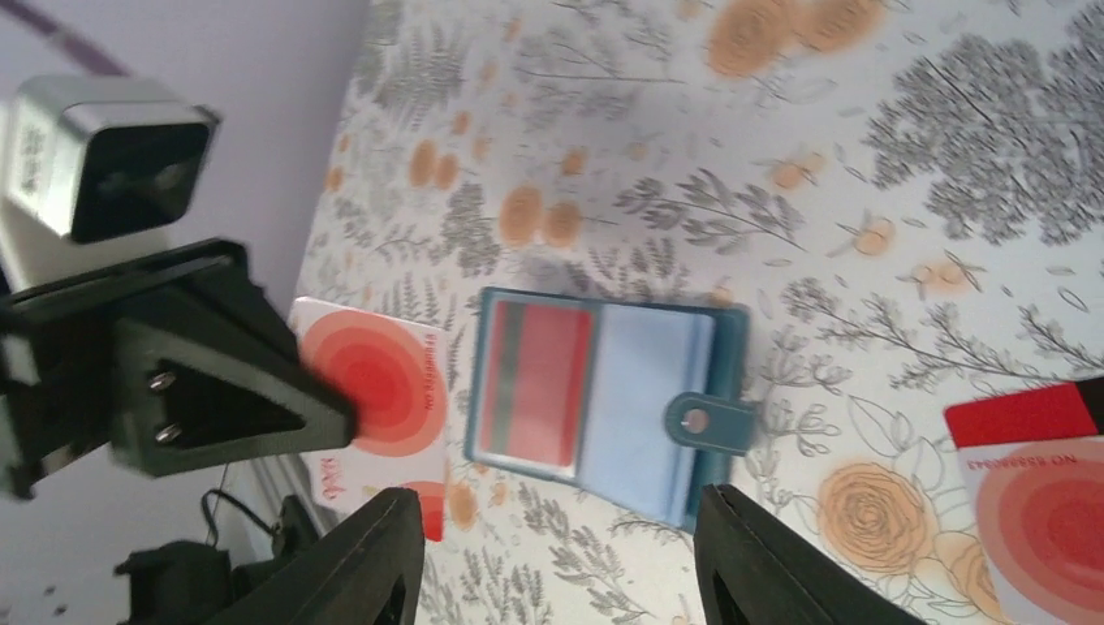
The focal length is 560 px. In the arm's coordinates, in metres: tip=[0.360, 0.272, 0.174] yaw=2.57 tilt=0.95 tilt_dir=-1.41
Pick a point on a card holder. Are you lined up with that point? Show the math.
Card holder: at (611, 416)
Where the gripper would land if lowered straight down: (870, 470)
Gap right in the picture ≈ -0.114 m
Gap up in the picture ≈ 0.023 m
Picture right, in the arm's axes = (cos(yaw), sin(yaw)) = (cos(2.57), sin(2.57)) = (-0.841, 0.541)
Picture up, in the arm's axes = (-sin(yaw), cos(yaw)) = (-0.541, -0.841)
Move = gap right · picture right + gap up · picture up = -0.114 · (-0.841, 0.541) + 0.023 · (-0.541, -0.841) = (0.083, -0.081) m
New position = tip + move = (0.360, 0.272) + (0.083, -0.081) = (0.443, 0.191) m
Distance to move = √(0.083² + (-0.081)²) = 0.116 m
Lined up (within 0.02 m)? 0.116 ≥ 0.02, so no
